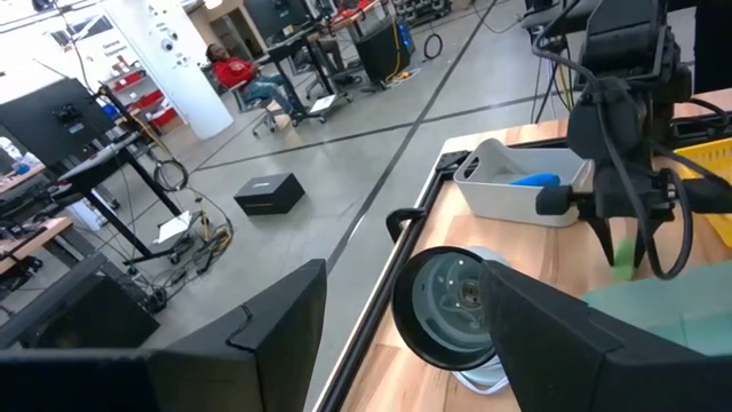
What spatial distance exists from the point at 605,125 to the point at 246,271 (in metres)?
2.427

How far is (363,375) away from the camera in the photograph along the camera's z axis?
1.615 ft

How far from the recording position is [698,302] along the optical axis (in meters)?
0.369

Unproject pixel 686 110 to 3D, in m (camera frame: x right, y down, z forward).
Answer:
(0.545, -0.170, 0.629)

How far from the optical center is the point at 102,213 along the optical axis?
2775mm

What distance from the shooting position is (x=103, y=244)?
338.9cm

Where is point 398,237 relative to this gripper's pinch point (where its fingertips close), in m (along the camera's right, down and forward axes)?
(0.046, 0.034, 0.602)

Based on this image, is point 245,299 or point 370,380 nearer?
point 370,380

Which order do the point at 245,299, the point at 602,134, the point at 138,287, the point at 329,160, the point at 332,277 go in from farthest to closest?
1. the point at 329,160
2. the point at 138,287
3. the point at 245,299
4. the point at 332,277
5. the point at 602,134

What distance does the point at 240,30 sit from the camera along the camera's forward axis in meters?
5.417

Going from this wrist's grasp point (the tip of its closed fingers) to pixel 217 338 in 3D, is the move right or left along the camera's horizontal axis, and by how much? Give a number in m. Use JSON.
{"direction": "left", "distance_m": 0.035}

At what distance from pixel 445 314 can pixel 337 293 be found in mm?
1554

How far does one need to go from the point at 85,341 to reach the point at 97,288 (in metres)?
0.291

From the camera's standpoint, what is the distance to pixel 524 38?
361.8cm

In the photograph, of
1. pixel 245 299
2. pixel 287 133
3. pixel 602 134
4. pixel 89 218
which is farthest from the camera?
pixel 287 133

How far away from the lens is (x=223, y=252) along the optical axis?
281.2cm

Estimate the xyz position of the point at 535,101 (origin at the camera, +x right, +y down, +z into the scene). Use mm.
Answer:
(1180, -766, 2611)

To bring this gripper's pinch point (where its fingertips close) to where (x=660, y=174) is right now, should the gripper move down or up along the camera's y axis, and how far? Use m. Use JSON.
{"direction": "up", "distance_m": 0.053}

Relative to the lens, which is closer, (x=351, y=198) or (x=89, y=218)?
(x=351, y=198)

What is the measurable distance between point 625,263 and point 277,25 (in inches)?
157.09

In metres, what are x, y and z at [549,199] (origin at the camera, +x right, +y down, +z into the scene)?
(0.220, -0.012, 0.449)

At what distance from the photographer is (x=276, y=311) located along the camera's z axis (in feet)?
0.234

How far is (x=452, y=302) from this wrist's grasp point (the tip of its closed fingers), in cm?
34.6

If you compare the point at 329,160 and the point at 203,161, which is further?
the point at 203,161

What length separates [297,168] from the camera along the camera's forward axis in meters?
3.446

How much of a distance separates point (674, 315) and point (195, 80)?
5480mm

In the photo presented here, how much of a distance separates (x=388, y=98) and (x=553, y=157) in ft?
11.286
